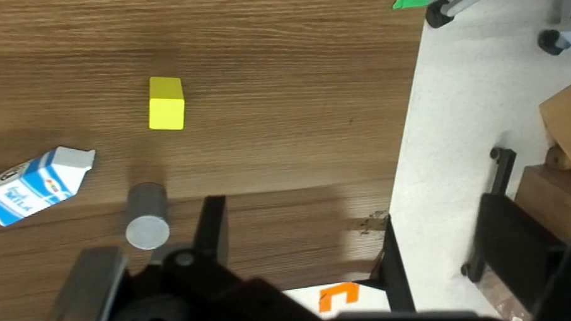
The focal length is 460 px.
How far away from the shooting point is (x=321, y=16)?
1.482 ft

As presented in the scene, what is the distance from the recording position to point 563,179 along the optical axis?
1495 millimetres

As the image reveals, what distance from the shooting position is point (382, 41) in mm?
479

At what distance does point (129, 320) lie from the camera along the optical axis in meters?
0.108

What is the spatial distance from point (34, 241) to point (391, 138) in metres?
0.412

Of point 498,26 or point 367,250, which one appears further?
point 498,26

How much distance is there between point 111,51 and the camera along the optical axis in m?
0.424

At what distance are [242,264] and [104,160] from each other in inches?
8.31

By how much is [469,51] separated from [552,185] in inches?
20.80

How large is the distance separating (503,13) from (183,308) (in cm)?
139.7

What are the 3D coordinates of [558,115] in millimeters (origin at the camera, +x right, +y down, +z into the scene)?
(867, -143, 1496)

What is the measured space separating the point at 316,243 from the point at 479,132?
1.054m

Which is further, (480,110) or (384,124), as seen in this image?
(480,110)

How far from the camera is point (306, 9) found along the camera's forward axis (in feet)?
1.462

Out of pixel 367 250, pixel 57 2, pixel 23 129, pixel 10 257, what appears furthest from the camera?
pixel 367 250

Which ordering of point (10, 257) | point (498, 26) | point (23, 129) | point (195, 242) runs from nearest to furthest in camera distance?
point (195, 242), point (23, 129), point (10, 257), point (498, 26)

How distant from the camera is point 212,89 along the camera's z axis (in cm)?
46.3

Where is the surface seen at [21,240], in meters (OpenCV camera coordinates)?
(-0.283, 0.086, 0.489)

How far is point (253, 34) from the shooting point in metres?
0.446

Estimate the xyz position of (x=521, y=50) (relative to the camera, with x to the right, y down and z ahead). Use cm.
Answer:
(67.8, -31.8, 135.2)

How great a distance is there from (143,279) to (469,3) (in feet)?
3.781

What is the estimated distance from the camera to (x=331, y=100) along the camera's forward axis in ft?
1.639

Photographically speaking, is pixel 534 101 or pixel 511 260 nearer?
pixel 511 260
